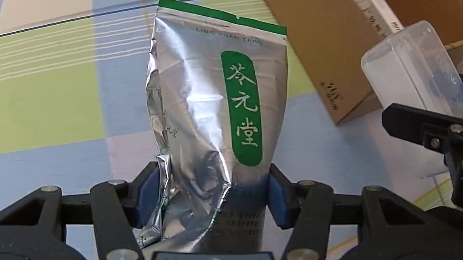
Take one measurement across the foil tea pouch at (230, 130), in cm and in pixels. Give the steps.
True span: about 5.9 cm
Edge pixels: (153, 127), (279, 132)
Span in pixels = sqrt((279 - 153)^2 + (132 - 127)^2) = 126 px
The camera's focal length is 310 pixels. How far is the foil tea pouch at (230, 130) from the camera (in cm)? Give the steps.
Depth = focal length * true span / span in pixels = 310 * 5.9 / 126 = 14.5 cm
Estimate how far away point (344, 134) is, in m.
0.330
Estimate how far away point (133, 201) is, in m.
0.097
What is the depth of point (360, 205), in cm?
8.5
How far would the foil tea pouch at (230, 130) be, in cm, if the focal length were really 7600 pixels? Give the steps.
Depth = focal length * true span / span in pixels = 7600 * 5.9 / 126 = 355.9 cm
